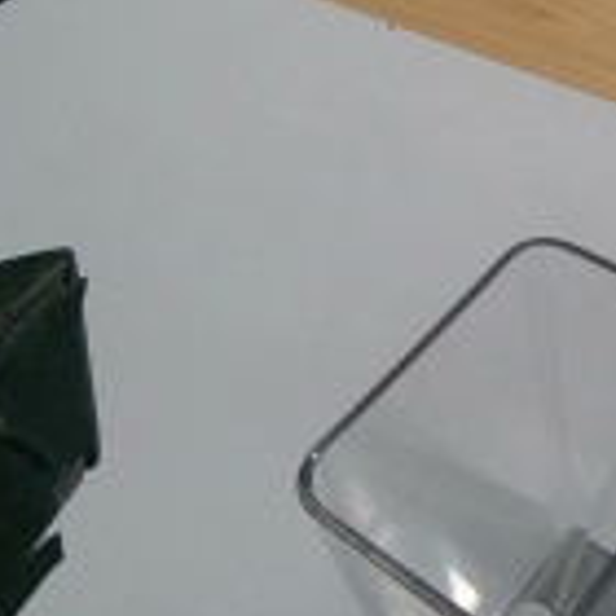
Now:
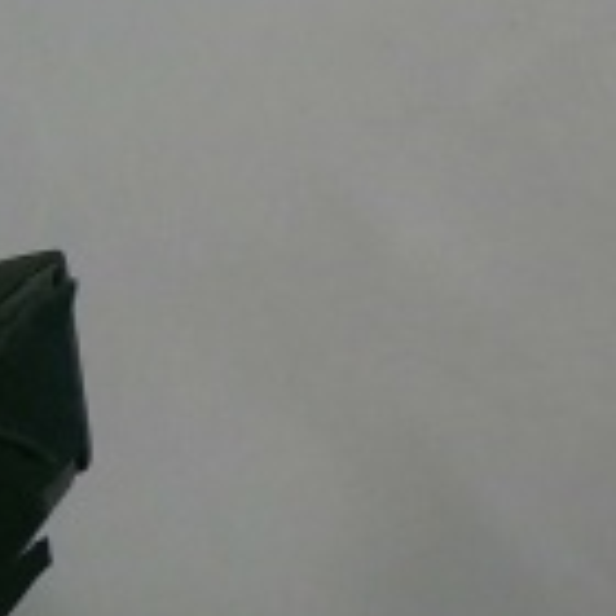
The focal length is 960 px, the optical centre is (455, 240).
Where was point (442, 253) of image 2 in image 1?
out of view
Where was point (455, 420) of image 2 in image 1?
out of view
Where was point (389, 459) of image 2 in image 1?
out of view
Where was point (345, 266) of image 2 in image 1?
out of view
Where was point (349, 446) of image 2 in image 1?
out of view
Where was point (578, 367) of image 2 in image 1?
out of view
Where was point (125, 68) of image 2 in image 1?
out of view
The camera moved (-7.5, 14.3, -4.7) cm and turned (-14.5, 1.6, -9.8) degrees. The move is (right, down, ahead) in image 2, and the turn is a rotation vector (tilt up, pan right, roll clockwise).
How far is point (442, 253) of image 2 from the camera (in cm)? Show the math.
Same point in image 1: out of view, so can't triangulate
Depth by eye ≈ 21.5 cm
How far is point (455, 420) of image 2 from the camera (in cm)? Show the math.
Same point in image 1: out of view, so can't triangulate
Depth by eye ≈ 19.5 cm
